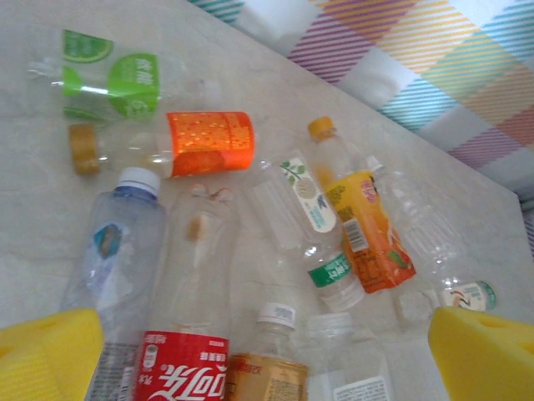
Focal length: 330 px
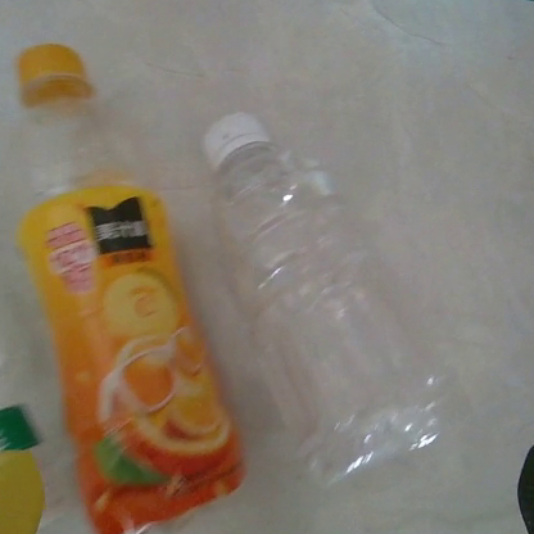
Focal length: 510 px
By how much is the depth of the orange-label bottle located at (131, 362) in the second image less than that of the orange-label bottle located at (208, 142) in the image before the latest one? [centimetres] 9.9 cm
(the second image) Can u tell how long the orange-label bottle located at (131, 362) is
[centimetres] 12.3 cm
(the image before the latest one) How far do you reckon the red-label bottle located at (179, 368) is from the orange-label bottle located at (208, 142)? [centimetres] 17.1 cm
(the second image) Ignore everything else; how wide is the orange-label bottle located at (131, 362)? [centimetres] 5.3 cm
